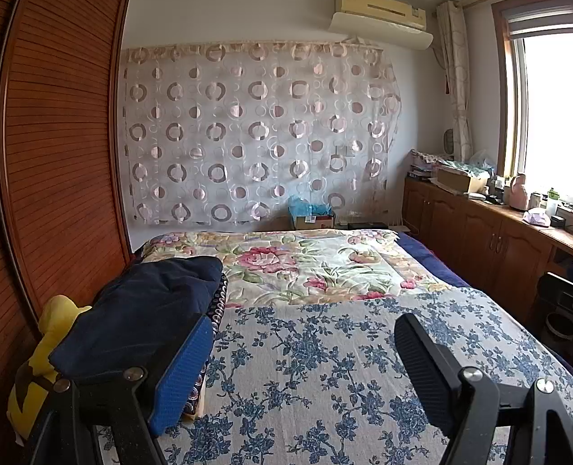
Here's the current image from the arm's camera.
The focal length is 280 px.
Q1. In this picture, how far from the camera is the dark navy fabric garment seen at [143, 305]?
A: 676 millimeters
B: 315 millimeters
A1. B

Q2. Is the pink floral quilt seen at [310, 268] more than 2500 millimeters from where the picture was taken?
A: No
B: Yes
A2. A

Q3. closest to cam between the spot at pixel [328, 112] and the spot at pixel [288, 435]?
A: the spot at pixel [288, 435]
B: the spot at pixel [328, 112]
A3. A

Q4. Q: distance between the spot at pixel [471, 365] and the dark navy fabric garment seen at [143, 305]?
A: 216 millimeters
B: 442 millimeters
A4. B

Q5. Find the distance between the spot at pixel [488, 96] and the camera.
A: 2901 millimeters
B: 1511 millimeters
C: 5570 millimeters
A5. B

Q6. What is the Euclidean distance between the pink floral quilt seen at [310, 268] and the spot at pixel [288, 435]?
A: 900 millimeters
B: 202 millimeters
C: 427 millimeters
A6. A

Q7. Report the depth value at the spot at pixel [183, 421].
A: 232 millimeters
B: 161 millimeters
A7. A

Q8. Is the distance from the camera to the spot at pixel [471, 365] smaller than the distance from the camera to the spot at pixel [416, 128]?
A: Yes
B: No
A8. A

